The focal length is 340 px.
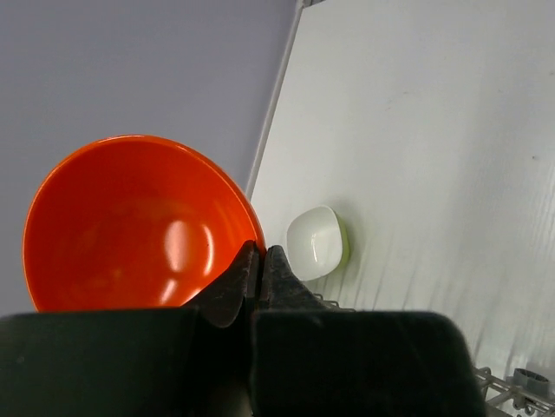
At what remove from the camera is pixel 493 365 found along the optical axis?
1.127ft

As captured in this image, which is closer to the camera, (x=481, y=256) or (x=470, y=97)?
(x=481, y=256)

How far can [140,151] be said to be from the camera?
0.149m

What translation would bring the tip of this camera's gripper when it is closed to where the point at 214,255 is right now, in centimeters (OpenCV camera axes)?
(-2.7, 0.5, 2.4)

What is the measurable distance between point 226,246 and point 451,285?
321 mm

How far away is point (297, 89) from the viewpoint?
65.6 centimetres

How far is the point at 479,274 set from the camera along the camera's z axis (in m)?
0.370

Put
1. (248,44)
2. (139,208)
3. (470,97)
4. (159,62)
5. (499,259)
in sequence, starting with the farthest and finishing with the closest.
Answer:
(248,44) > (159,62) > (470,97) > (499,259) > (139,208)

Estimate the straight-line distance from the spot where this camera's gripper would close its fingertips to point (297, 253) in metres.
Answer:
0.386

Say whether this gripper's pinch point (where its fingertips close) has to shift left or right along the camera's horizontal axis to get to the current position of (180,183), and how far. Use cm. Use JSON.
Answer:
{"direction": "left", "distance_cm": 4.2}

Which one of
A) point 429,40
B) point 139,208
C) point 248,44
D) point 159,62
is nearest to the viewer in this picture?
point 139,208

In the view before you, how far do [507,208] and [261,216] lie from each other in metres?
0.412

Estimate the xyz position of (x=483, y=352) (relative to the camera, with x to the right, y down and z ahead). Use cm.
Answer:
(21.4, 14.6, 35.3)

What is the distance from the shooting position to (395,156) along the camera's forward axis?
47.3cm

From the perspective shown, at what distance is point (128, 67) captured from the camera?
0.531m

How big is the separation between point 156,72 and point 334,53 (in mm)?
308

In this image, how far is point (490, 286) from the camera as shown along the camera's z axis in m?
0.360

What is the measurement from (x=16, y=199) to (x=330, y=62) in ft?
1.768

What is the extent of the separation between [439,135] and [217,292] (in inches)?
16.69

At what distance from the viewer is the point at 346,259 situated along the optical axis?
478 mm

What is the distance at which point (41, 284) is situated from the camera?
153 millimetres

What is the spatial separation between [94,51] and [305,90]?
0.351 m

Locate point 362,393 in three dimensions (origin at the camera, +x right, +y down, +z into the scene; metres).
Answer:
(0.007, 0.016, 0.030)

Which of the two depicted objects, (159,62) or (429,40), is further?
(159,62)

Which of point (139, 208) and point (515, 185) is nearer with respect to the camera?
point (139, 208)

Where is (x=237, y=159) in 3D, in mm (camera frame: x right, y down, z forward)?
(-87, -110, 692)

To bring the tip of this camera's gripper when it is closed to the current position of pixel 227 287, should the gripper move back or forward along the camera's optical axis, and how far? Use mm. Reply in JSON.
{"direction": "back", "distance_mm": 55}
